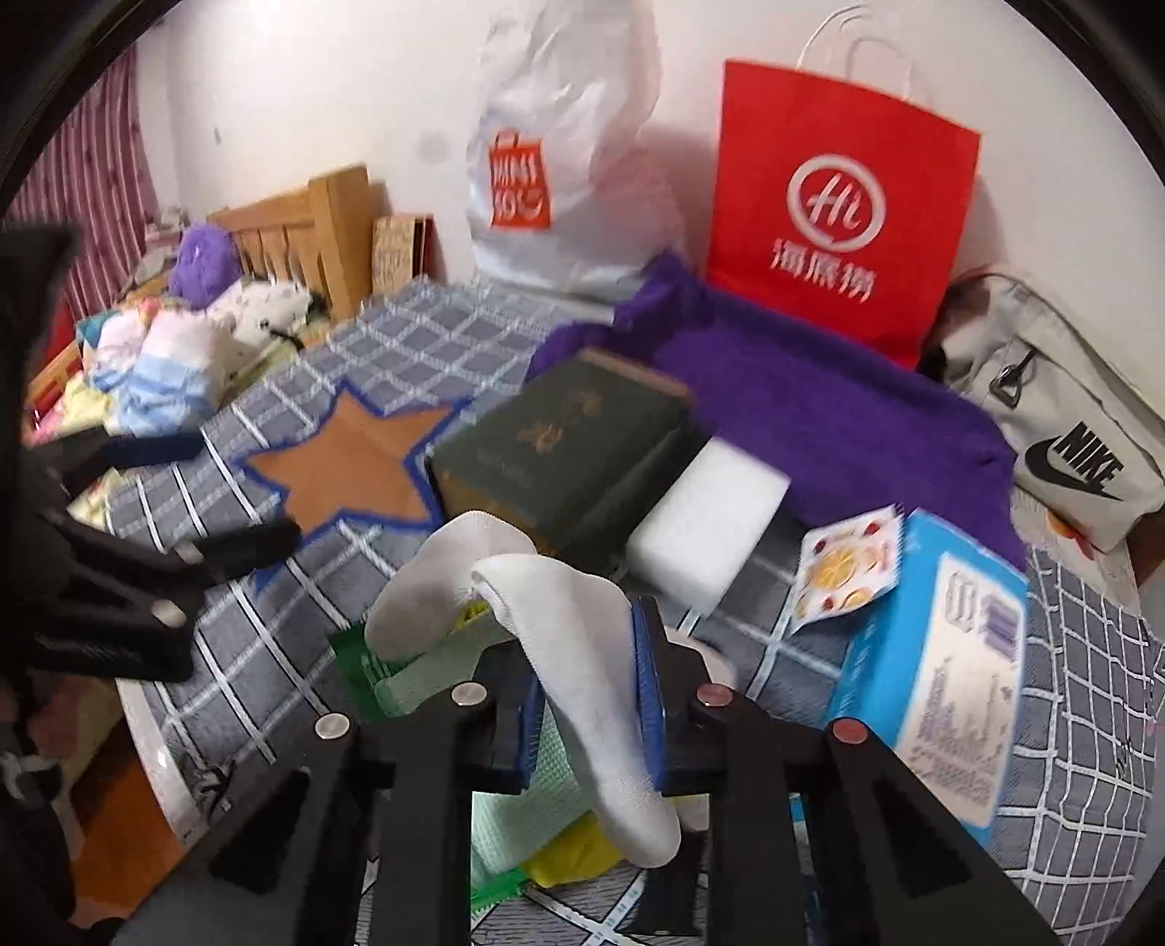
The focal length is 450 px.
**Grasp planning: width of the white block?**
4.9 cm

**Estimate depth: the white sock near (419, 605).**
The camera is 11.9 cm from the white sock near (419, 605).

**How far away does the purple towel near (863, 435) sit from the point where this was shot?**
The depth is 30.0 cm.

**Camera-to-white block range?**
About 19.9 cm.

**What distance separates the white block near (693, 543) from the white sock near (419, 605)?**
Close to 12.5 cm.

